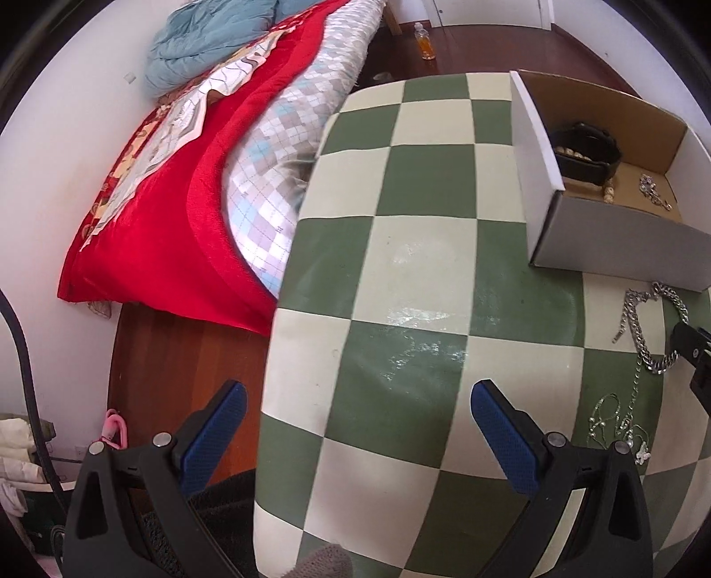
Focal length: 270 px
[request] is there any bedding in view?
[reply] yes, there is
[request] For this image, is the camera closer to point (179, 114) or not, when compared with point (332, 136)? (yes/no)
[reply] No.
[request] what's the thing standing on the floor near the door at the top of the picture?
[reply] a bottle of orange liquid
[request] distance from camera to point (141, 411)? No need to be exact.
[reply] 918 millimeters.
[request] From the viewpoint of this shot, is the red quilt @ (177, 187) under 130 millimeters away? (yes/no)
[reply] No.
[request] Along the viewing direction, how far away is point (545, 385)? No need to be exact.
[reply] 119 millimeters.
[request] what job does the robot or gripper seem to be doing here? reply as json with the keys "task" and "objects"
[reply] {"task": "sorting jewelry, probably putting it into a box", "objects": ["chains", "open box"]}
